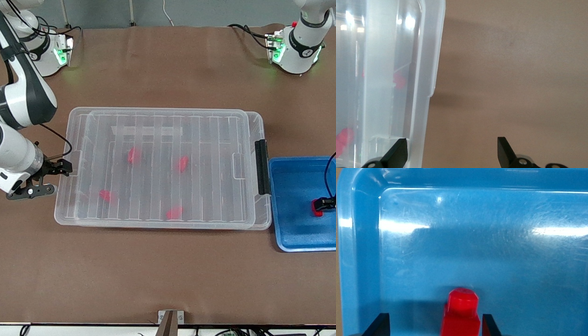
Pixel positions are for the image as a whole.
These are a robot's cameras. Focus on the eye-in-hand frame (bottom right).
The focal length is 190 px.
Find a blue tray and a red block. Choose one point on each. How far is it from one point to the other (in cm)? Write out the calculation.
Blue tray: pixel (363, 259), depth ~ 15.9 cm
Red block: pixel (459, 333), depth ~ 15.6 cm
Gap in the image plane ~ 10.1 cm
Depth gap = 15.9 - 15.6 = 0.3 cm
Distance = sqrt(gap in the image plane**2 + depth gap**2) = sqrt(10.1**2 + 0.3**2) = 10.1 cm
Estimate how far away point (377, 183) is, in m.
0.16
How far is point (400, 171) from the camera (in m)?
0.15
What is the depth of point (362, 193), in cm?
15.0
